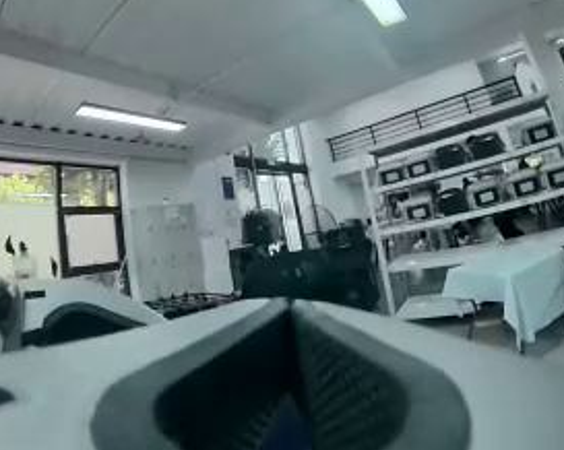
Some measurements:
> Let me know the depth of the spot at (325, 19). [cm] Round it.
219 centimetres
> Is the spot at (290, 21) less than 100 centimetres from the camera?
no
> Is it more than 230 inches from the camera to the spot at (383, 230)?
no
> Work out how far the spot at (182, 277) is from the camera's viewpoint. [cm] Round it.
449 centimetres
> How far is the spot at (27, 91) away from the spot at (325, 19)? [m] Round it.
2.93 metres
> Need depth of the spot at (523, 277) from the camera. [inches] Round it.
65 inches
